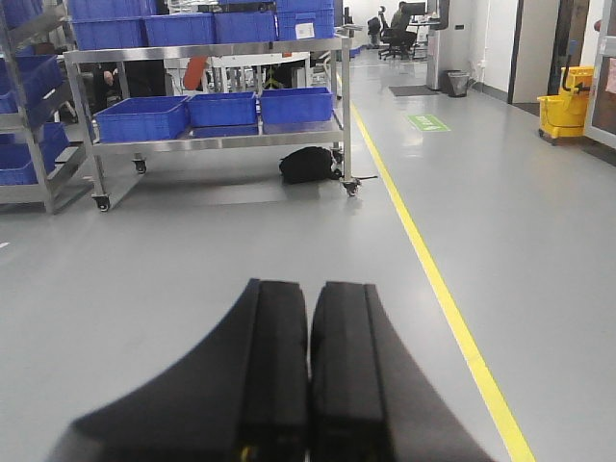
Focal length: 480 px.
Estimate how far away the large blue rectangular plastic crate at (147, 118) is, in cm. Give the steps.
Actual size: about 50.1 cm
Edge pixels: (97, 122), (188, 116)
Size in pixels = sqrt((188 - 97)^2 + (122 - 116)^2) = 91 px
Distance from the camera = focal length * actual size / size in pixels = 480 * 50.1 / 91 = 264.3 cm
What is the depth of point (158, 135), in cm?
259.2
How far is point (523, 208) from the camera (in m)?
2.462
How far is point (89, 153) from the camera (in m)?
2.552
